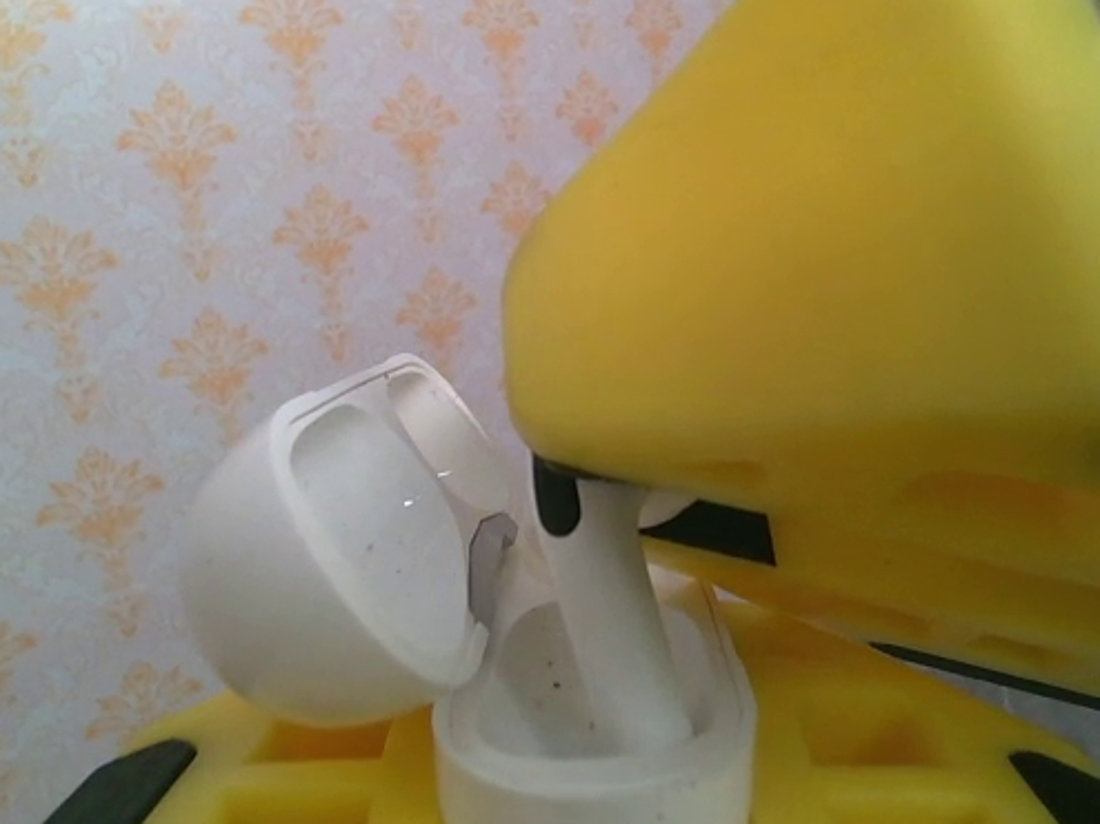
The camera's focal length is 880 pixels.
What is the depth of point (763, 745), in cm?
6.3
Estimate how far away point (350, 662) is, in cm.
5.4
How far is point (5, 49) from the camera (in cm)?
40.8
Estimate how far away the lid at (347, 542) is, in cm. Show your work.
Real span: about 2.2 cm
Edge pixels: (291, 401), (413, 706)
Span in the image = sqrt((413 - 291)^2 + (706 - 401)^2) = 328 px
Depth = focal length * real span / span in the image = 880 * 2.2 / 328 = 5.9 cm
